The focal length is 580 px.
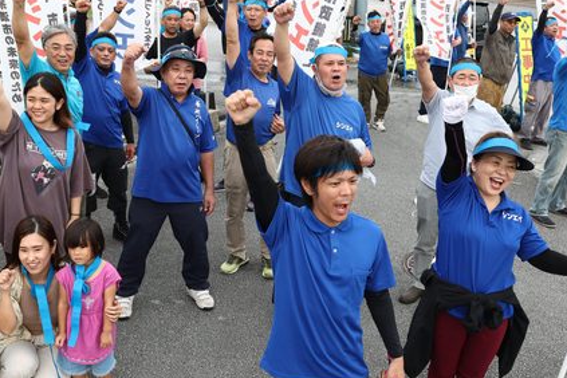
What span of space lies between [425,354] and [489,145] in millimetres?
1054

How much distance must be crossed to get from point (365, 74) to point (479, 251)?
257 inches

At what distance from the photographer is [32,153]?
313 centimetres

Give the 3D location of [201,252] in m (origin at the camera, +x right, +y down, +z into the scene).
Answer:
(-0.58, 0.45, 4.06)

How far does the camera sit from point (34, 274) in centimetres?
286

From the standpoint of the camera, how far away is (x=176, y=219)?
3.90 m

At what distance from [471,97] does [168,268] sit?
265 cm

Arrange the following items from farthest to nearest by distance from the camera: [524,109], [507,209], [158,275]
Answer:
[524,109], [158,275], [507,209]

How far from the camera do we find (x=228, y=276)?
4.64 meters

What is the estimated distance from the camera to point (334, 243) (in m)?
2.09

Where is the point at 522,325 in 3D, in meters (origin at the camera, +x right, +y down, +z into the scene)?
(1.14, 0.65, 2.83)

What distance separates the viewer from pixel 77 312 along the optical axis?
9.47 feet

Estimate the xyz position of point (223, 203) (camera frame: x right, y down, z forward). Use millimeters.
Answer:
(-645, 149, 6122)

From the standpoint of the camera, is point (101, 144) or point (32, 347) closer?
point (32, 347)

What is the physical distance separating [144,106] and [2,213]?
1072 mm

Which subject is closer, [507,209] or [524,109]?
[507,209]

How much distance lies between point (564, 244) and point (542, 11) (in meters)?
3.56

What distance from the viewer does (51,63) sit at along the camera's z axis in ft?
12.6

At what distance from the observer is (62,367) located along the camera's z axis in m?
2.98

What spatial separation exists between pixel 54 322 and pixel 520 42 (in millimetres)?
8035

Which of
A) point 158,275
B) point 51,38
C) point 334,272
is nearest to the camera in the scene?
point 334,272

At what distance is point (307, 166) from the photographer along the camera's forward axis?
6.54 feet

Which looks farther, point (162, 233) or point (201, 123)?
point (162, 233)
